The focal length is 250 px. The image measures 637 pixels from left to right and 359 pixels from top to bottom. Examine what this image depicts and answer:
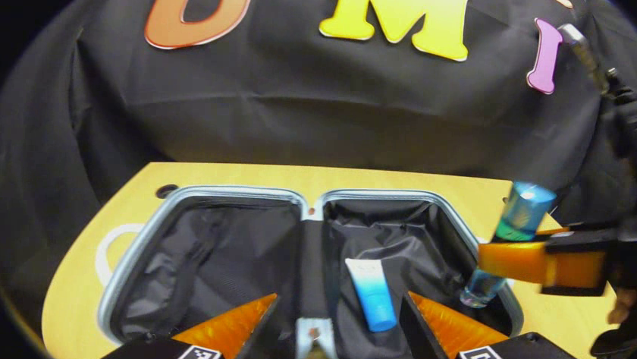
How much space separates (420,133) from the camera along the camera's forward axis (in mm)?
527

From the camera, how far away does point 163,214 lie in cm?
29.9

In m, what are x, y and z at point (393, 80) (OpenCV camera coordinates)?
(0.153, -0.246, 0.463)

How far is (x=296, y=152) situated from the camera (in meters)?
0.548

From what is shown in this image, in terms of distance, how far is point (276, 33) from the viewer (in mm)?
408

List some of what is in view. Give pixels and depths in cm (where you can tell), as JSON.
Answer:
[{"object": "blue-and-white tube", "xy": [371, 294], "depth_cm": 24.1}, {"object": "wooden table", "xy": [77, 278]}, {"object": "blue-capped bottle", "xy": [516, 225]}, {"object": "open suitcase", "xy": [115, 278]}]

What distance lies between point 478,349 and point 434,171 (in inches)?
23.53

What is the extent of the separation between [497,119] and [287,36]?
56.8cm

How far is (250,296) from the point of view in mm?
227

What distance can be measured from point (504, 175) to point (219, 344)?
823mm

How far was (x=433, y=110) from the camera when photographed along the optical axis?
1.623 feet

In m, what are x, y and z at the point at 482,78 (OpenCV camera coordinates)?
(0.389, -0.297, 0.442)

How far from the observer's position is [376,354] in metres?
0.181

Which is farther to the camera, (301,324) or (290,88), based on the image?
(290,88)

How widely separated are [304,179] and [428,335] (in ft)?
1.487

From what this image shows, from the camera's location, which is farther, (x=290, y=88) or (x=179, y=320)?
(x=290, y=88)

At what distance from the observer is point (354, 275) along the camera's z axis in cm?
27.3

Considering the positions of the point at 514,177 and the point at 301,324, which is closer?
the point at 301,324
